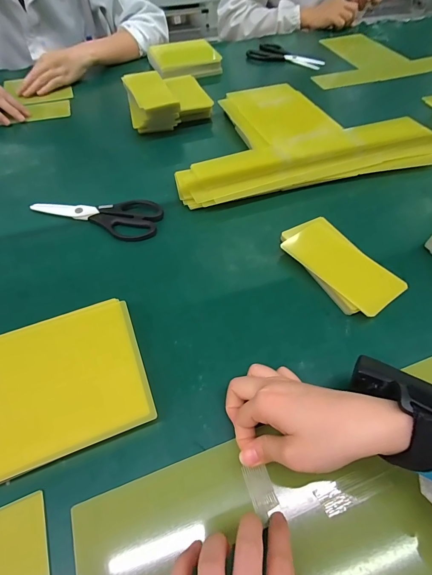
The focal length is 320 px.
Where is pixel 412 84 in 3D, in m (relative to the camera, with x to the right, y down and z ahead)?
(0.469, -0.485, 0.758)

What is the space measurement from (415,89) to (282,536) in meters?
0.96

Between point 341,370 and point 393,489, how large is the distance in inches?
4.04

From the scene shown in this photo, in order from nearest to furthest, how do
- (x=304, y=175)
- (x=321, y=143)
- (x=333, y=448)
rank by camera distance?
(x=333, y=448), (x=304, y=175), (x=321, y=143)

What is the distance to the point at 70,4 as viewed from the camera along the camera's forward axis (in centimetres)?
75.6

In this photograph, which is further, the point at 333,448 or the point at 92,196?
the point at 92,196

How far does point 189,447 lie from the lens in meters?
0.28

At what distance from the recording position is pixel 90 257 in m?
0.41

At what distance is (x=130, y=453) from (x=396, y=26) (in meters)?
1.25

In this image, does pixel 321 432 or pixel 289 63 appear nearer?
pixel 321 432

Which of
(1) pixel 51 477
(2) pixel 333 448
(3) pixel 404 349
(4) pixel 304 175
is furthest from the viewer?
(4) pixel 304 175

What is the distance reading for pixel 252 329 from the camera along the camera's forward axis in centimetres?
34.5

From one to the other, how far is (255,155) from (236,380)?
36.9 centimetres

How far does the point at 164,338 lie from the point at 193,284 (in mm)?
77

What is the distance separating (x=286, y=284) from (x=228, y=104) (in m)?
0.42

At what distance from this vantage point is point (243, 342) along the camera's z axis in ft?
1.10

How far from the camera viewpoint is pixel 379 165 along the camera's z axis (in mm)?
482

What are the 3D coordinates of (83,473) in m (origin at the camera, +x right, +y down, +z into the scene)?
(-0.109, 0.153, 0.261)

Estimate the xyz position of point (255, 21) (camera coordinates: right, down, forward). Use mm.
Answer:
(111, -754, 898)

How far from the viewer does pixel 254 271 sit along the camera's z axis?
1.295ft

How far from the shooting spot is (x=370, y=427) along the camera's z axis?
20.4cm

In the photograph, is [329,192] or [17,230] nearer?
[17,230]

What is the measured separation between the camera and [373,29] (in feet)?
2.98
